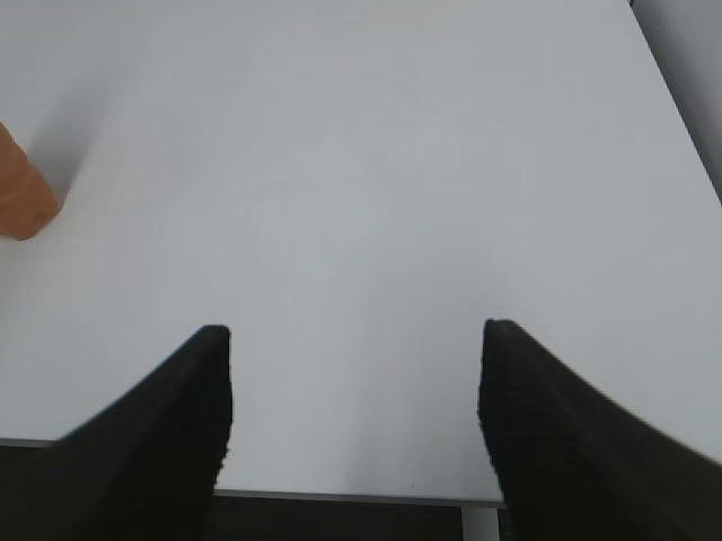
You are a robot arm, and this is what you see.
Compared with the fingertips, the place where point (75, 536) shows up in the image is lower.
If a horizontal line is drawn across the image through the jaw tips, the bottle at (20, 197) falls above it.
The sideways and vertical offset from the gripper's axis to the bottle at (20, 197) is 25 cm to the left and 7 cm down.
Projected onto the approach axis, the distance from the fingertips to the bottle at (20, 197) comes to 31 cm.
